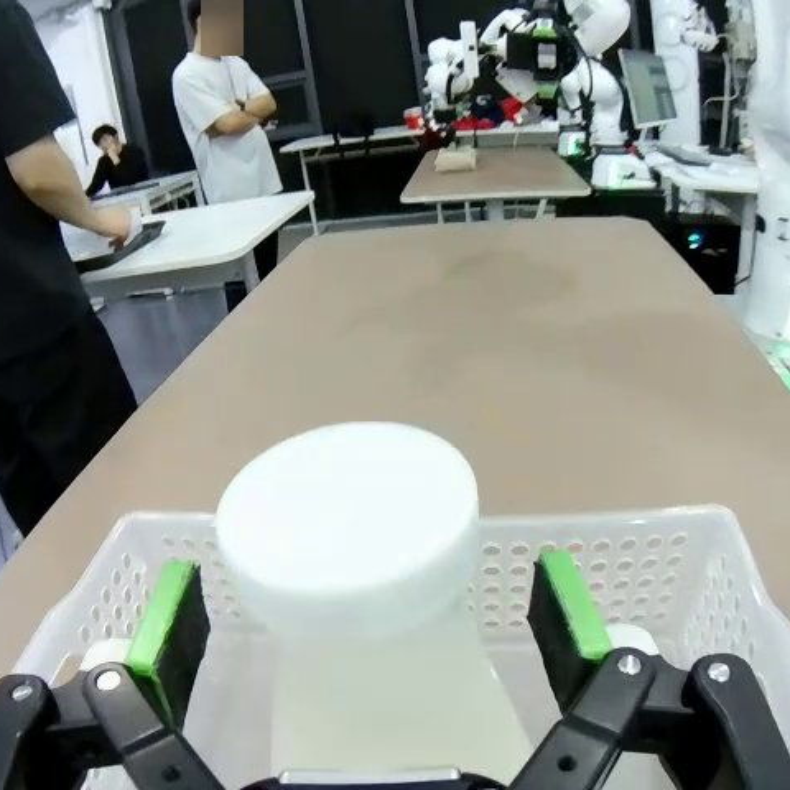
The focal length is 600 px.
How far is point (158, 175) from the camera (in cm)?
423.6
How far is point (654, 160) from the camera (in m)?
1.92
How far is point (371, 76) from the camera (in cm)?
359.8
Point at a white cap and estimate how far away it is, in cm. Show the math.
Position in the image: (348, 527)
Opposite edges: (218, 529), (476, 529)
Size in the image = 476 − 218 = 258 px
True size ≈ 5.0 cm
Depth = focal length × true size / size in the image = 600 × 5.0 / 258 = 11.6 cm
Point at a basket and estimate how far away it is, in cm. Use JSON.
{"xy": [673, 571], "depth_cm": 23.7}
